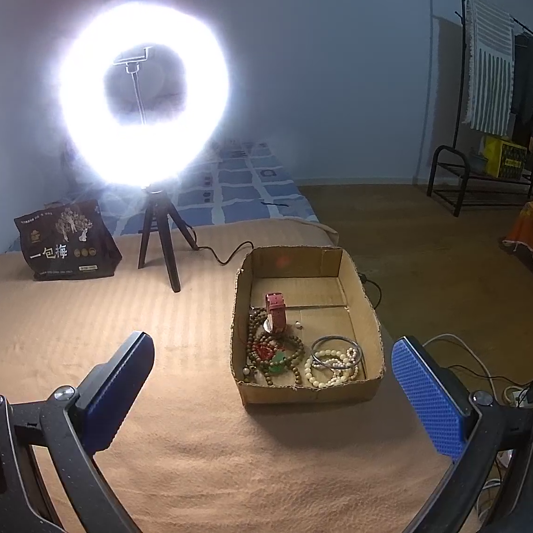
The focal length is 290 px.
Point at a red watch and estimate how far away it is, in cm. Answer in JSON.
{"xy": [274, 301], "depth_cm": 37.5}
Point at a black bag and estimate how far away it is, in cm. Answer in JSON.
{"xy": [66, 242], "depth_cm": 49.8}
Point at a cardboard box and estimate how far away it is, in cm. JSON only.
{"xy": [318, 282], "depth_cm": 49.9}
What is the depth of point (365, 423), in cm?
28.8
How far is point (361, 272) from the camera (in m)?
1.09
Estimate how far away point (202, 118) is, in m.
0.39
